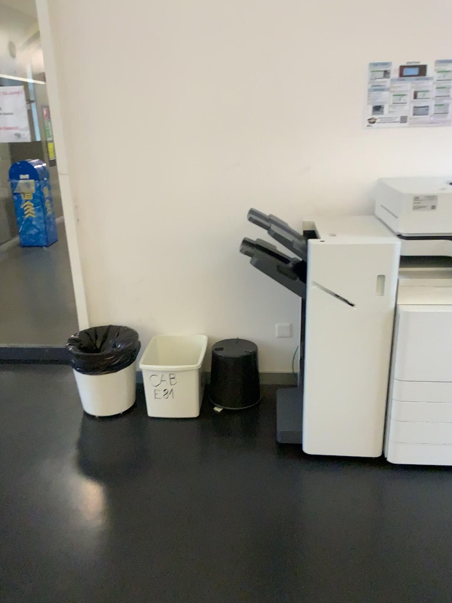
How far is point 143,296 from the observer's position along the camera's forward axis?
2846mm

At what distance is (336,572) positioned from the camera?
5.56 ft

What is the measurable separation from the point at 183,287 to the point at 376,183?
115 centimetres

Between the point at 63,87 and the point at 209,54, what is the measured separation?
740 mm

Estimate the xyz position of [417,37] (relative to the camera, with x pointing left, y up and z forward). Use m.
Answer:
(-0.88, 1.18, 2.31)

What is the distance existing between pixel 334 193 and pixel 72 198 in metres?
1.37

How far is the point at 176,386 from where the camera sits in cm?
256

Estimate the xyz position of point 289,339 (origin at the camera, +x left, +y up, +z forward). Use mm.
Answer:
(-369, -253, 2865)

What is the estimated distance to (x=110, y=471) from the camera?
222 cm

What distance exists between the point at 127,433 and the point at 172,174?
1337mm

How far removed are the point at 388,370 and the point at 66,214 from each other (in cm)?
180

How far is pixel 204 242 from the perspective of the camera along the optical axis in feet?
8.89

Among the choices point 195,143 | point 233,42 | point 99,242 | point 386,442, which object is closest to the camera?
point 386,442

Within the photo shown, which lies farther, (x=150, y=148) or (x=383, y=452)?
(x=150, y=148)

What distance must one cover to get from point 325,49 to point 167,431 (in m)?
1.99

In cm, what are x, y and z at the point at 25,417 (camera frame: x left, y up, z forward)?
(106, -65, 266)

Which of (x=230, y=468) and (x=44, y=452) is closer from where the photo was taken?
(x=230, y=468)

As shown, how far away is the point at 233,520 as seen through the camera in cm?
192

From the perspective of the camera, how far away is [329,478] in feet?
7.02

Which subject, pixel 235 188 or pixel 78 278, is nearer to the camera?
pixel 235 188

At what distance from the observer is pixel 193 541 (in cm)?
184

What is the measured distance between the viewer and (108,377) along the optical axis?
256 centimetres

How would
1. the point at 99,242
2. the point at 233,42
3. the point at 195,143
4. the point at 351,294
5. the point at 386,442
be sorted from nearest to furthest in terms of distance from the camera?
the point at 351,294
the point at 386,442
the point at 233,42
the point at 195,143
the point at 99,242
